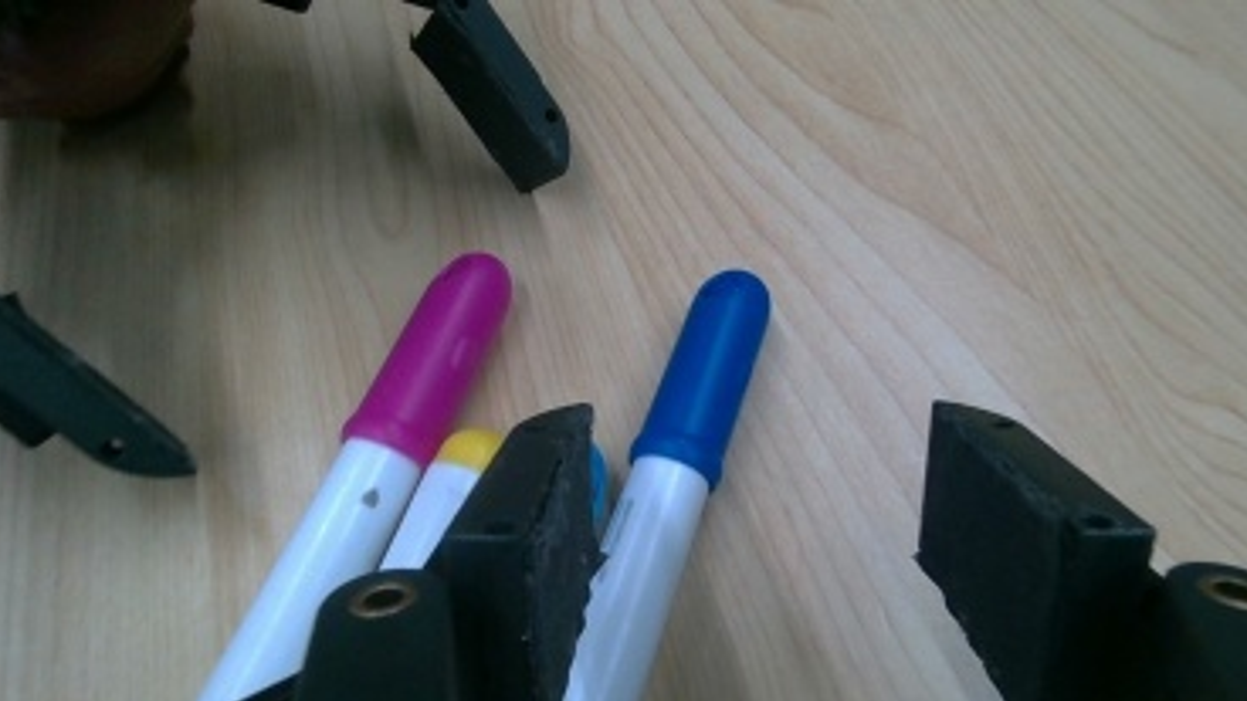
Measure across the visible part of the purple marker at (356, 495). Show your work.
True size ~ 1.4 cm
Edges: (327, 480), (398, 518)
Size in the image = sqrt((398 - 327)**2 + (518 - 480)**2) = 81 px
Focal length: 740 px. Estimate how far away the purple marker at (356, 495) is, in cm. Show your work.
Distance = focal length * true size / size in the image = 740 * 1.4 / 81 = 12.8 cm
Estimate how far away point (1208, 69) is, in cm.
21.0
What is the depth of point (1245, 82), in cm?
20.7
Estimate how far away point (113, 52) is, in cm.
15.6
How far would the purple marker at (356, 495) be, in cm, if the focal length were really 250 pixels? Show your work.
Distance = focal length * true size / size in the image = 250 * 1.4 / 81 = 4.3 cm
